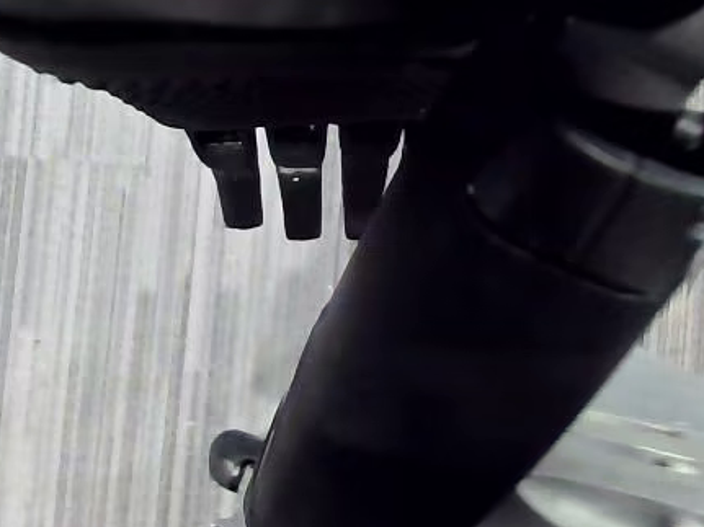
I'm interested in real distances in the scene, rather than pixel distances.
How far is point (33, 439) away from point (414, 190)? 29.6 in
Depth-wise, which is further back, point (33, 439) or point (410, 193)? point (33, 439)
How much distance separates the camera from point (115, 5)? 1.8 in
